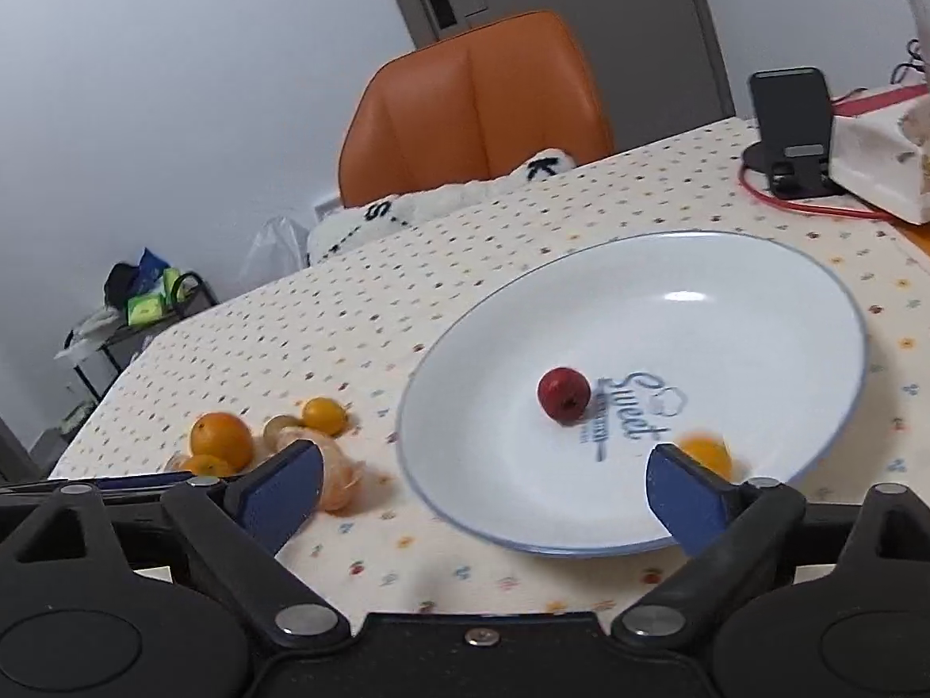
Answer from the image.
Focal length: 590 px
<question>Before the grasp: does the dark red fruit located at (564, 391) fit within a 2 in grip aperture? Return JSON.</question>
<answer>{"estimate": true}</answer>
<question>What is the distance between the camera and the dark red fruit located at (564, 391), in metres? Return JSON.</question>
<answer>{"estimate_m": 0.265}</answer>
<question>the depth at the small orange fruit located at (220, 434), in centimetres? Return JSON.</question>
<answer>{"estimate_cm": 33.2}</answer>
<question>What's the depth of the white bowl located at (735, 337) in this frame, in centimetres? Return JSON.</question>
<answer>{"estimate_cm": 26.9}</answer>
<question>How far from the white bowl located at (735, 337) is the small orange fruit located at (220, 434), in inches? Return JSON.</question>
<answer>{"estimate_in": 11.7}</answer>
